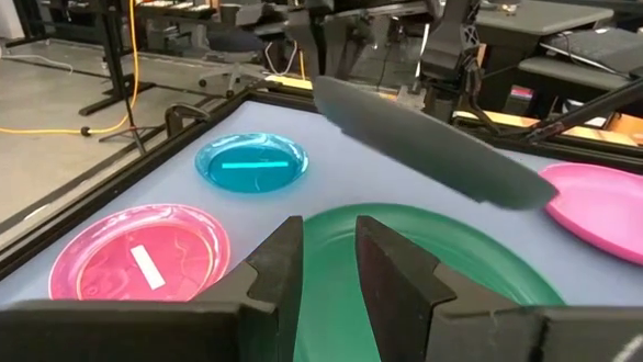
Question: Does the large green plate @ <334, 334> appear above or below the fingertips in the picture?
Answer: The large green plate @ <334, 334> appears below the fingertips in the picture.

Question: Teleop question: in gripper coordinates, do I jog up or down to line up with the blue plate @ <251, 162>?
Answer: In the gripper's own frame, pointing straight at the blue plate @ <251, 162> requires the gripper to move down.

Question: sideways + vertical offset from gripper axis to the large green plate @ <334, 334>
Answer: Shift 2.1 centimeters to the right and 16.7 centimeters down.

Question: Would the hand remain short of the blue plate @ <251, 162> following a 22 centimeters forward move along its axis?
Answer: yes

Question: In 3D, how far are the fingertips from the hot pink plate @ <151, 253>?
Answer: The gap is 29.6 centimeters.

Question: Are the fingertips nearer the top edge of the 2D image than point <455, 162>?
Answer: No.

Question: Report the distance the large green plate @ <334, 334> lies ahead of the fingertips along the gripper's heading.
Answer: About 12.5 centimeters along the axis.

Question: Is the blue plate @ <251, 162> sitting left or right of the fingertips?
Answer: Looks like left.

